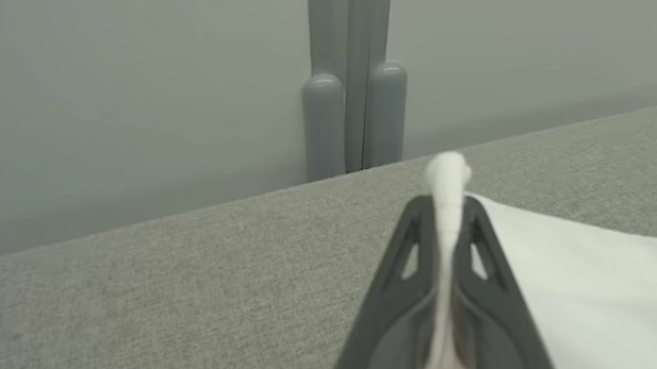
What's the depth to the surface at (x=184, y=348)?
a) 18.2 cm b) 3.9 cm c) 8.5 cm

a

Tell which is farther away: the surface at (x=225, y=261) or the surface at (x=457, y=83).
a) the surface at (x=457, y=83) b) the surface at (x=225, y=261)

a

Need to know the nearer one: the surface at (x=102, y=123) or the surface at (x=77, y=309).
a) the surface at (x=102, y=123) b) the surface at (x=77, y=309)

b

Which is farther from the spot the photo was taken from, the surface at (x=191, y=308) or the surface at (x=610, y=182)?
a) the surface at (x=191, y=308) b) the surface at (x=610, y=182)

b

What is the direct line distance between the surface at (x=184, y=348) and the surface at (x=610, y=182)?
a) 10.9 cm b) 20.0 cm c) 68.0 cm d) 36.9 cm

b

